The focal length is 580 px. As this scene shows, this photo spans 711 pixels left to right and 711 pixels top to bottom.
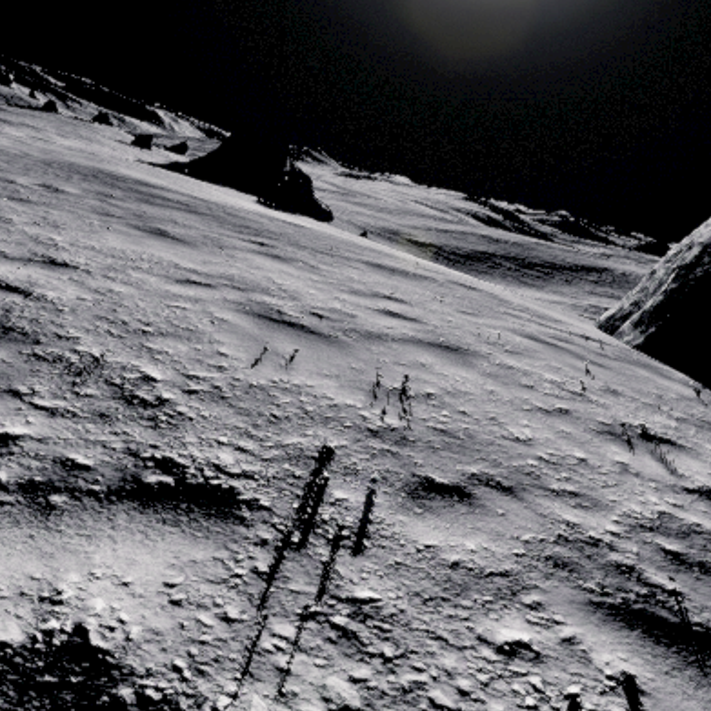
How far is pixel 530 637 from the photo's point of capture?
216cm

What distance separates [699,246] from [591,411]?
830 cm

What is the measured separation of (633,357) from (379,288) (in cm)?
412

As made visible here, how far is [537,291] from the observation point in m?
56.7

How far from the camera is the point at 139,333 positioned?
4.37 m

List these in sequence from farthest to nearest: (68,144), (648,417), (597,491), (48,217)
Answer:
(68,144), (48,217), (648,417), (597,491)

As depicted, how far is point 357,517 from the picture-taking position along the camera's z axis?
271cm

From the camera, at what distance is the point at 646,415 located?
226 inches

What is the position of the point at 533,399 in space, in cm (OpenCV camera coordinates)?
(160, 39, 512)

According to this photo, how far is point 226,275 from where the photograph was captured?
707 centimetres

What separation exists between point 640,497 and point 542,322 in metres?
6.43

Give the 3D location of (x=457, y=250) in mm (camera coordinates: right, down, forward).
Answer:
(12176, -12490, 68131)

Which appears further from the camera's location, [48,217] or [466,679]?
[48,217]

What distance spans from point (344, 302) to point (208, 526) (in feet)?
16.1

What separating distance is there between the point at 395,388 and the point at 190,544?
8.29ft

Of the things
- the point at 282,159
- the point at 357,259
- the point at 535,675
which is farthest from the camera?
the point at 282,159

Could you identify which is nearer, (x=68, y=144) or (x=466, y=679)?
(x=466, y=679)

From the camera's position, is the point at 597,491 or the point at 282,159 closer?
the point at 597,491

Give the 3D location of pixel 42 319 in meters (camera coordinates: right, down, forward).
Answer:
(-2.17, -0.26, 4.21)

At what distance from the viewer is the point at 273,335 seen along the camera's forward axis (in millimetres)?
5097

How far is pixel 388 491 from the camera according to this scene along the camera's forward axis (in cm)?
302

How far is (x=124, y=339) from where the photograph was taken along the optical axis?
4.20m

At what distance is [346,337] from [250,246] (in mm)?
4682
